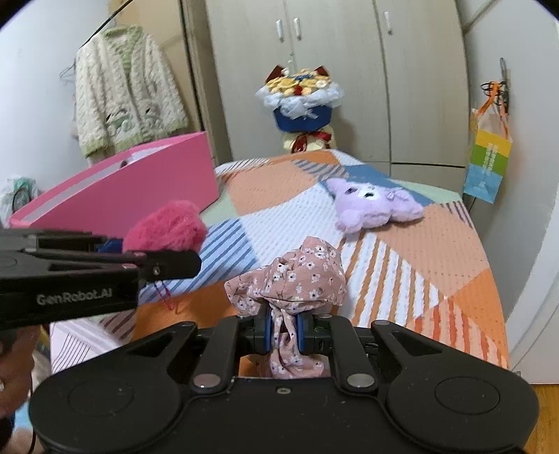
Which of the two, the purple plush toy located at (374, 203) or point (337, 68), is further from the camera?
Point (337, 68)
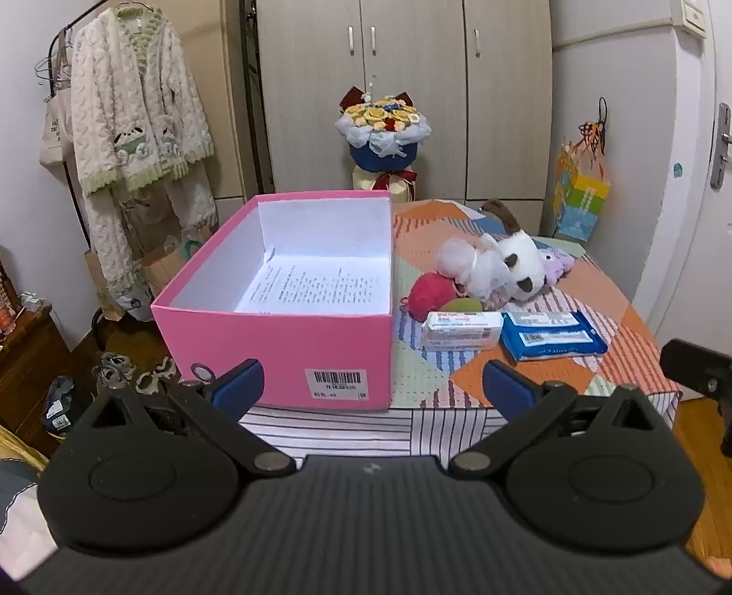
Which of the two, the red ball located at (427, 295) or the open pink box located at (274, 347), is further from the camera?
The red ball
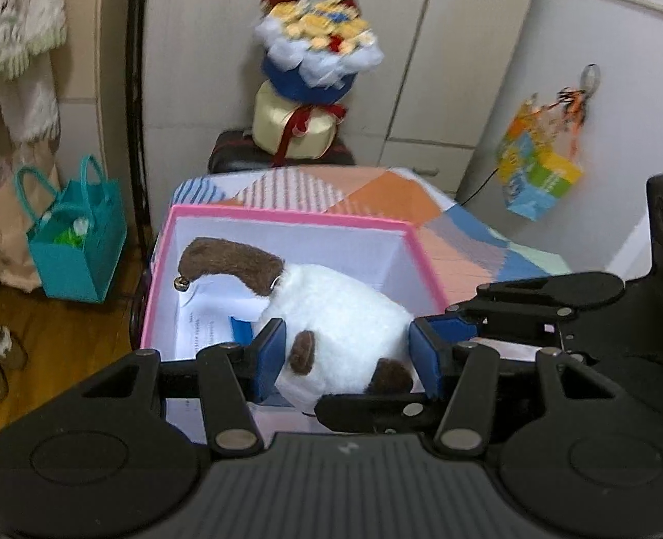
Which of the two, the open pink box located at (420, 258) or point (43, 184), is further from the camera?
Point (43, 184)
